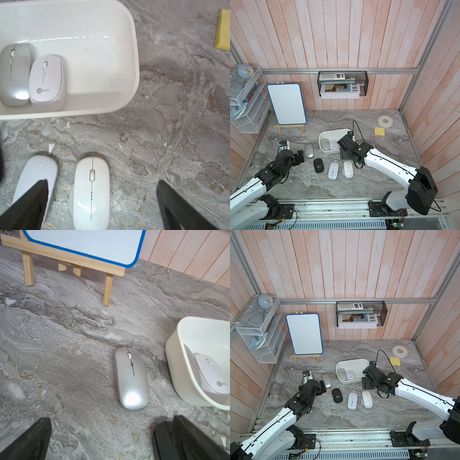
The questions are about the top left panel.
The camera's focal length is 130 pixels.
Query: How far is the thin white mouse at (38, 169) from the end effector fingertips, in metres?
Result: About 0.161 metres straight-line.
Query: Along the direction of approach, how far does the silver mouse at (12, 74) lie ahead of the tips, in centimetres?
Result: 16.6 centimetres.
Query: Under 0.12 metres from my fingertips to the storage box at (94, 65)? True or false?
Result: False
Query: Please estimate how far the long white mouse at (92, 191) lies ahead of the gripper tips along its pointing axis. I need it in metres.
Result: 0.065 metres in the pointing direction.
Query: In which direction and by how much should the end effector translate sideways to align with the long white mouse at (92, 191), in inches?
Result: 0.6 inches to the left to line up with the long white mouse at (92, 191).
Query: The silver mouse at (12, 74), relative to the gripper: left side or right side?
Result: Pretty sure it's left.
